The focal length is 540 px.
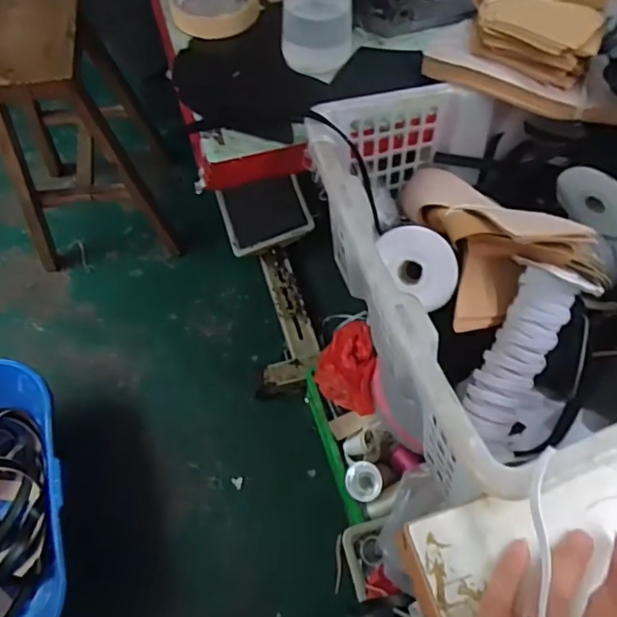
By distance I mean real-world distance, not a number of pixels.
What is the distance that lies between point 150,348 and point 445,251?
2.977 ft

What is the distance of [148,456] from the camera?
108.6cm

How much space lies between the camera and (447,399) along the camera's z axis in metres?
0.291

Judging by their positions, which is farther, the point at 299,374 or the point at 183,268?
the point at 183,268

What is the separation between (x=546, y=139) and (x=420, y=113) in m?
0.124

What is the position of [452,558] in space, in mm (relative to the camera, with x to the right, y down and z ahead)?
(73, 127, 271)

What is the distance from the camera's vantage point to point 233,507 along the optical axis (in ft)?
3.375

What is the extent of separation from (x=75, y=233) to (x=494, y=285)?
1.104 metres

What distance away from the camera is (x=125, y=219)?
1214 millimetres

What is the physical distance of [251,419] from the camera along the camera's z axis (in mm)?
1101

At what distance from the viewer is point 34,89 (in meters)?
0.815

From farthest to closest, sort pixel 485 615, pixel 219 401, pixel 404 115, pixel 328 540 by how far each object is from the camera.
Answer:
pixel 219 401 → pixel 328 540 → pixel 404 115 → pixel 485 615

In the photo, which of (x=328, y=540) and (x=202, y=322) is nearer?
(x=328, y=540)

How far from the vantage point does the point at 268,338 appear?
1.171m

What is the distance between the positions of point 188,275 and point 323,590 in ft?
2.299

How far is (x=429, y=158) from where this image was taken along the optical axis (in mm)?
513

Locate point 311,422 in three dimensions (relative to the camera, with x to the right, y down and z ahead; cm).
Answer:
(0.7, 23.2, 109.2)

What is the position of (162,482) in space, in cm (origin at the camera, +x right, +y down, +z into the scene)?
(-28.8, 34.3, 105.8)

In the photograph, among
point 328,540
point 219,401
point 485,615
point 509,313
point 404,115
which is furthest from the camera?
point 219,401

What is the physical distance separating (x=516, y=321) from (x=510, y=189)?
0.634 feet

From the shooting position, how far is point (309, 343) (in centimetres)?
114.8

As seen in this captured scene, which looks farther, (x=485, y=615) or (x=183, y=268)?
(x=183, y=268)

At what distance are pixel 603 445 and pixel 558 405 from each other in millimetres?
181
